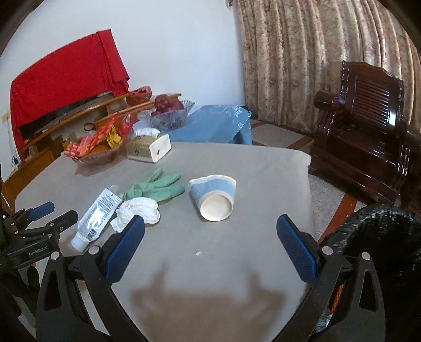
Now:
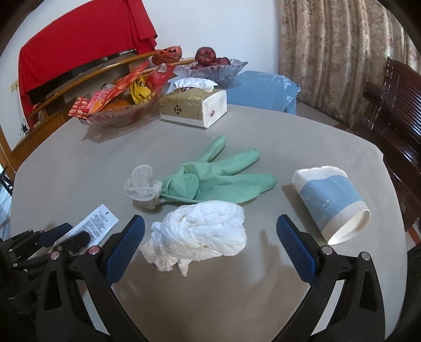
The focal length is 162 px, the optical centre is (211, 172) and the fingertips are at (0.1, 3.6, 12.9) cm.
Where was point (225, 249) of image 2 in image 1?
[145, 219]
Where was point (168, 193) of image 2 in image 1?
[126, 198]
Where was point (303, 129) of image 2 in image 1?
[221, 153]
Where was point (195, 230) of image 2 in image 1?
[131, 209]
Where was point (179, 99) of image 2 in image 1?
[137, 144]
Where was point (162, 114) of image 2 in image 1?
[128, 155]
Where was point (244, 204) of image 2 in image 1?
[163, 202]
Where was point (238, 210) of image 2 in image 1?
[151, 201]
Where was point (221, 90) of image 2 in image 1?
[164, 134]
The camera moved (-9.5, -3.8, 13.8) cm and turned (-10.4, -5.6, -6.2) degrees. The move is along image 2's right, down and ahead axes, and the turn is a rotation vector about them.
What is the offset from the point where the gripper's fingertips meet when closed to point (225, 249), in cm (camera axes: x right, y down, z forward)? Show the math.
In image 1: (145, 219)
Lens distortion: small
Without the rotation = (145, 219) rotated by (10.4, 5.6, 6.2) degrees = (162, 181)
Shift in y = 181 - 249 = -68 px
Pixels from centre = 181 - 172 = 9 px
Depth = (focal length * move down - pixels from centre * move ahead) / shift = (162 * (-3.8) - 9 * 13.8) / (-68) = (-615.6 - 124.2) / (-68) = -739.8 / (-68) = 10.9 cm
Right of the camera ~ 1.0 cm
Down from the camera ~ 5.7 cm
Offset = (right, down, depth) - fingertips = (1.0, 5.7, 10.9) - (0.1, 3.6, 12.9) = (0.9, 2.1, -2.0) cm
Between the fingers? maybe
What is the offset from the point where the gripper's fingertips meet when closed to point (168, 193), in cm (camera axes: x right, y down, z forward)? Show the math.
In image 1: (126, 198)
Lens distortion: too large to triangulate
Depth ~ 15.6 cm
Right of the camera ~ -4.3 cm
Down from the camera ~ 2.1 cm
Offset = (right, down, depth) - fingertips = (-4.3, 2.1, 15.6) - (0.1, 3.6, 12.9) = (-4.4, -1.5, 2.7) cm
Between the fingers? no
